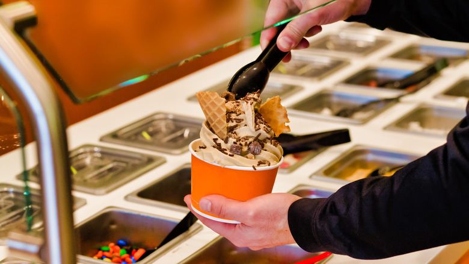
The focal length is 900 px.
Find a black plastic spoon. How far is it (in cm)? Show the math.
Position in the image: (257, 70)
Edge pixels: (236, 97), (285, 24)
Span in pixels = √((285 - 236)² + (97 - 24)²) = 88 px
Physical span ≈ 11.8 cm
Depth = focal length × physical span / span in pixels = 900 × 11.8 / 88 = 120.7 cm
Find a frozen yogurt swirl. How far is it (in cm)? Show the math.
Position in the image: (241, 137)
Edge pixels: (195, 150), (272, 130)
Span in pixels = √((272 - 195)² + (150 - 130)²) = 80 px
Physical span ≈ 9.7 cm
Depth = focal length × physical span / span in pixels = 900 × 9.7 / 80 = 109.1 cm
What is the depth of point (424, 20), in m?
1.49
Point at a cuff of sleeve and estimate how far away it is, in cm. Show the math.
Position in the image: (305, 223)
Edge pixels: (303, 198), (307, 251)
Span in pixels = √((307 - 303)² + (251 - 198)²) = 53 px
Physical span ≈ 6.5 cm
Depth = focal length × physical span / span in pixels = 900 × 6.5 / 53 = 110.4 cm
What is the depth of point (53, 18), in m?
0.88
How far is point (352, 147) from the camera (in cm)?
164.9
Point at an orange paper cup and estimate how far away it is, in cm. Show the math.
Position in the image: (227, 181)
Edge pixels: (191, 180), (273, 182)
Span in pixels = √((273 - 191)² + (182 - 180)²) = 82 px
Physical span ≈ 10.1 cm
Depth = focal length × physical span / span in pixels = 900 × 10.1 / 82 = 110.9 cm
